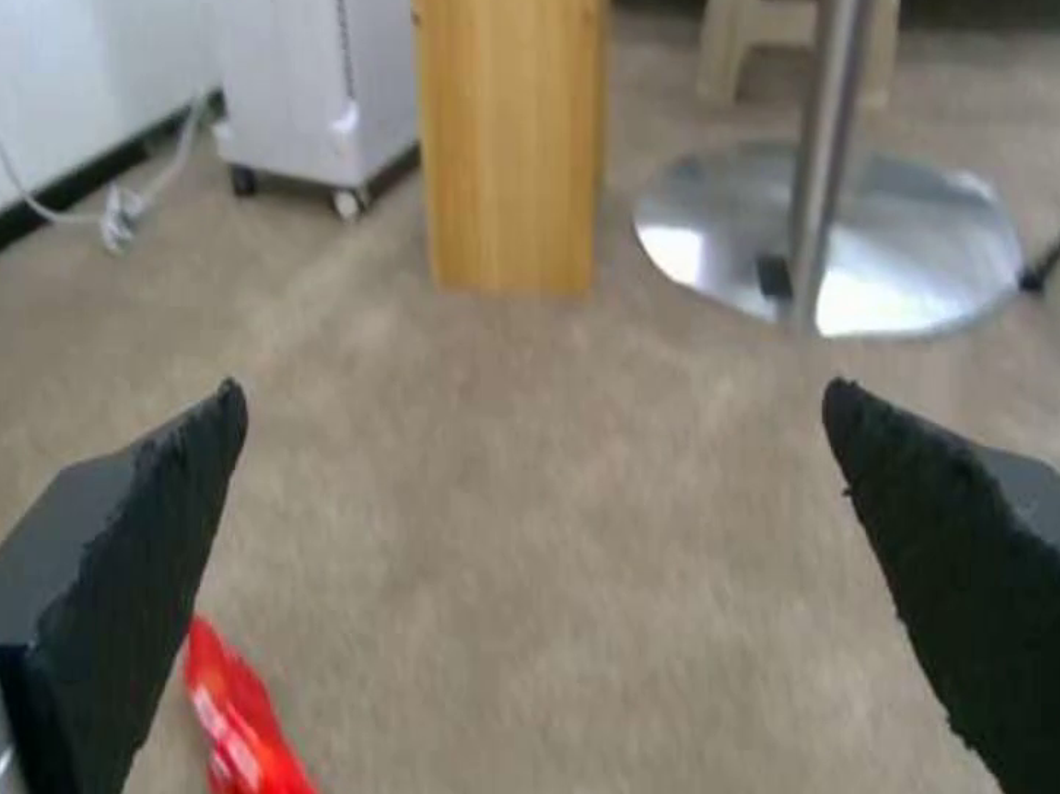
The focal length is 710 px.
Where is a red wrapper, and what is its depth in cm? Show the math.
Position in the image: (259, 778)
Edges: (207, 771), (280, 734)
Size in pixels = sqrt((280 - 207)^2 + (771 - 734)^2) = 82 px
Real size: about 6.1 cm
Distance = focal length * real size / size in pixels = 710 * 6.1 / 82 = 52.8 cm
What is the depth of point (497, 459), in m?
0.792
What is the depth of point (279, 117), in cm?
121.0
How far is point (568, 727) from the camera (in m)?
0.571
